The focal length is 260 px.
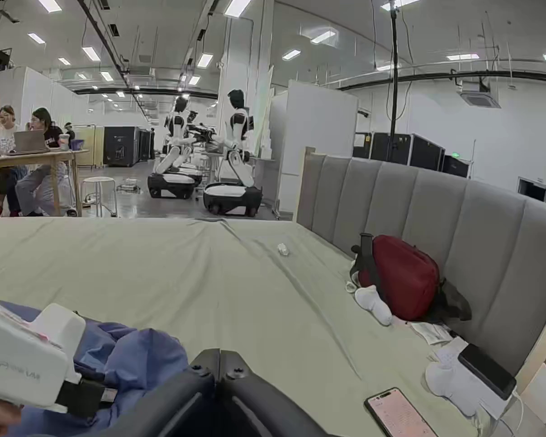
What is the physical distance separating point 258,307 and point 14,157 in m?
2.001

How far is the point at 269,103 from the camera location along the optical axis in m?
3.579

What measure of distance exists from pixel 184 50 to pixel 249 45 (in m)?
2.737

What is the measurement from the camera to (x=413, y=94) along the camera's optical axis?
5.763 meters

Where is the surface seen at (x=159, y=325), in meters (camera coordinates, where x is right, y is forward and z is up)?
(-0.203, 0.410, -0.195)

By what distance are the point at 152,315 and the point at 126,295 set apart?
9.5 cm

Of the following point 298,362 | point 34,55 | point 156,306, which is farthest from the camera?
point 34,55

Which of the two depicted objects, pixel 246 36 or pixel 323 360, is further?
pixel 246 36

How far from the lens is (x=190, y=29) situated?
583.2 centimetres

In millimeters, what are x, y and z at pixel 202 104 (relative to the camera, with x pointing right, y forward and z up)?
(-2019, 7238, 3534)

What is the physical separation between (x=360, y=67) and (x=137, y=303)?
913.3cm

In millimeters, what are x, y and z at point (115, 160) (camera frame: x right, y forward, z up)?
(-4550, 6500, 1821)

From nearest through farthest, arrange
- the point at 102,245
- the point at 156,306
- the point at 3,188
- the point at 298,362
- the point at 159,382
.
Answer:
the point at 159,382
the point at 298,362
the point at 156,306
the point at 102,245
the point at 3,188

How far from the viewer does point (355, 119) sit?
3.255 meters

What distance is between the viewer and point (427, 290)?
0.543 meters

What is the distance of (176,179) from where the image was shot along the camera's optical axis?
351.5 cm

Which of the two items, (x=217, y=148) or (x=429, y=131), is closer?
(x=217, y=148)

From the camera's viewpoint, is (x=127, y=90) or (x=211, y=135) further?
(x=127, y=90)

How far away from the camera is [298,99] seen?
3.027 meters

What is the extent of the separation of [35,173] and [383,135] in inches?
192.46

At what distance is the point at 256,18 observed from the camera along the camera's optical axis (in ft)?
16.588

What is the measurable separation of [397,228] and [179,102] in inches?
142.91

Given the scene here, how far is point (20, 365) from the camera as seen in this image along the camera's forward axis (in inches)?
3.96
